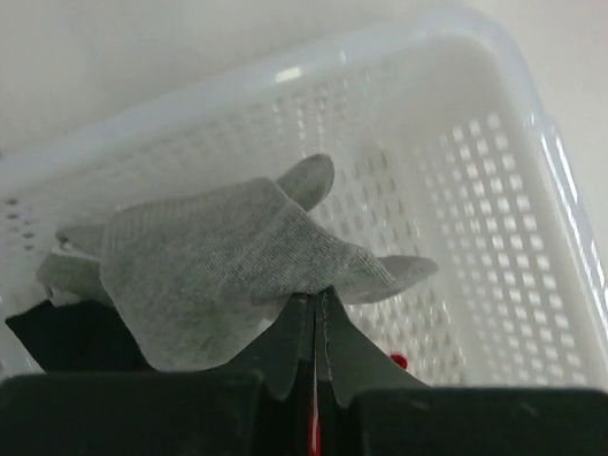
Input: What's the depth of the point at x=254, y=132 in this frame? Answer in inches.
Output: 8.8 inches
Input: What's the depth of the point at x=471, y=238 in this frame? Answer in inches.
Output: 10.0 inches
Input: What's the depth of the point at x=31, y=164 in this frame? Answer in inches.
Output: 7.0 inches
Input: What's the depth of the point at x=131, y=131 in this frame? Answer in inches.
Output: 7.3 inches
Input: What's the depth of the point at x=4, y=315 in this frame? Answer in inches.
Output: 11.0 inches
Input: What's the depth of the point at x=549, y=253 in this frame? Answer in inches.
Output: 8.1 inches
